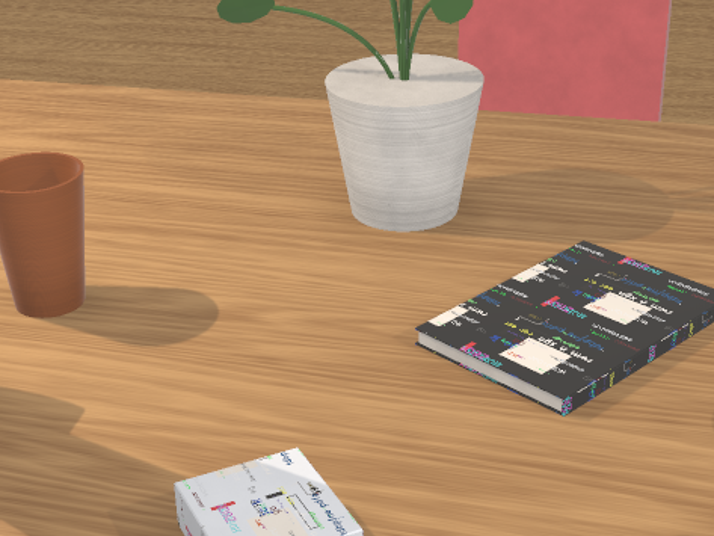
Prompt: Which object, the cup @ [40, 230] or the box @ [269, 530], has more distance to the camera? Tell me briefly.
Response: Farther: the cup

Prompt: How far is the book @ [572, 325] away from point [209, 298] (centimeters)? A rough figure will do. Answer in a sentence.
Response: The distance is about 25 centimeters.

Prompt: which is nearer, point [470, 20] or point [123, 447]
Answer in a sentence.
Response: Point [123, 447] sits closer.

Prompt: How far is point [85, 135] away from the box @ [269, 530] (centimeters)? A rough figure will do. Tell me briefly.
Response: About 65 centimeters.

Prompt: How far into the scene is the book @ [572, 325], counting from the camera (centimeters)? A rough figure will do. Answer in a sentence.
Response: That's 87 centimeters.

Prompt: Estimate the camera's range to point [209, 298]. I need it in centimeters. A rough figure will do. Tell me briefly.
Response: Close to 94 centimeters.

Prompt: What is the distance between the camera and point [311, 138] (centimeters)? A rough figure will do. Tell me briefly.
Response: Around 120 centimeters.

